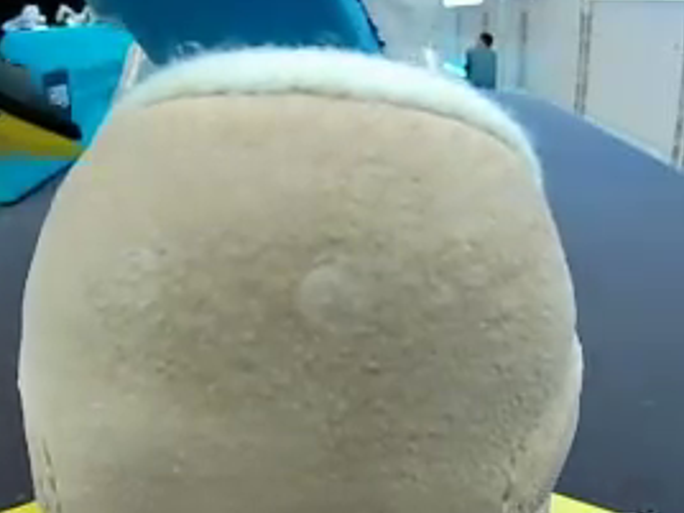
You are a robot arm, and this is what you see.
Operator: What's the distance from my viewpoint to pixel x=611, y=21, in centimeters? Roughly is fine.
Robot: Maybe 394 centimeters.
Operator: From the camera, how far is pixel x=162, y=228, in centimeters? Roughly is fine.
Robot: I'd say 5 centimeters.
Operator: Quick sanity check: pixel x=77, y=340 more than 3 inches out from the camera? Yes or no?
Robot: No
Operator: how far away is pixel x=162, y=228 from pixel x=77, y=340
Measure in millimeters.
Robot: Approximately 15 millimeters.
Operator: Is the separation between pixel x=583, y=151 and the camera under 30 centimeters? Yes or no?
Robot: No
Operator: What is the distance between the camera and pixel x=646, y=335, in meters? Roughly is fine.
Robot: Looks like 0.22 meters.
